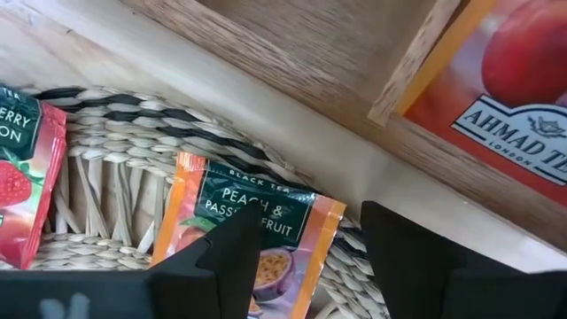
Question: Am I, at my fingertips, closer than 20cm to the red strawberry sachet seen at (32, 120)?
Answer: Yes

